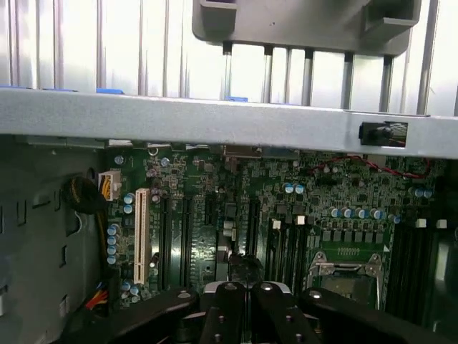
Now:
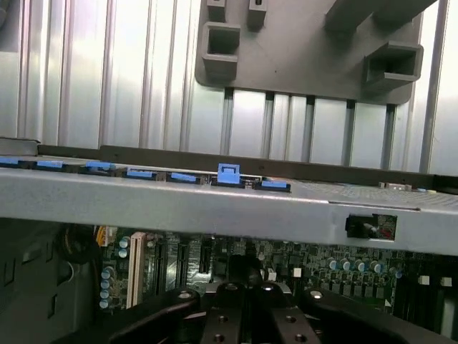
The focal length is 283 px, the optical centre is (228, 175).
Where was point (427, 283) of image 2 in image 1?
[424, 225]
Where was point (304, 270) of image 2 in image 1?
[307, 218]
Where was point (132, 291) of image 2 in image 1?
[139, 246]
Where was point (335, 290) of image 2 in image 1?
[336, 238]
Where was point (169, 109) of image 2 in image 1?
[167, 65]
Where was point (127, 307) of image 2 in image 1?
[135, 264]
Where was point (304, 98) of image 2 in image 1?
[303, 51]
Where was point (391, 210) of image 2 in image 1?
[402, 117]
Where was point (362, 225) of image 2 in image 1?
[375, 130]
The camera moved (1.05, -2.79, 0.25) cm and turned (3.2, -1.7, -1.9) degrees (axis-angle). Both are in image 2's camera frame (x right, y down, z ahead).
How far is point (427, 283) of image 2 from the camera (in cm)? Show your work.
In image 1: (424, 225)
Lens distortion: small
Corrected for the turn = (424, 225) rotated by (-3.2, 1.7, 1.9) degrees = (437, 250)
Disparity in y = 250 - 283 = -33 px
Pixels from centre = 250 - 175 = 75 px
Depth = (focal length · move down - pixels from centre · move ahead) / disparity = (283 · (-2.79) - 75 · 0.25) / (-33) = (-789.57 - 18.75) / (-33) = -808.32 / (-33) = 24.5 cm
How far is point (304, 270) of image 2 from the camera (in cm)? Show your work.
In image 1: (307, 218)
Lens distortion: small
Corrected for the turn = (307, 218) rotated by (-3.2, 1.7, 1.9) degrees = (315, 238)
Disparity in y = 238 - 270 = -32 px
Pixels from centre = 238 - 175 = 63 px
Depth = (focal length · move down - pixels from centre · move ahead) / disparity = (283 · (-2.79) - 63 · 0.25) / (-32) = (-789.57 - 15.75) / (-32) = -805.32 / (-32) = 25.2 cm
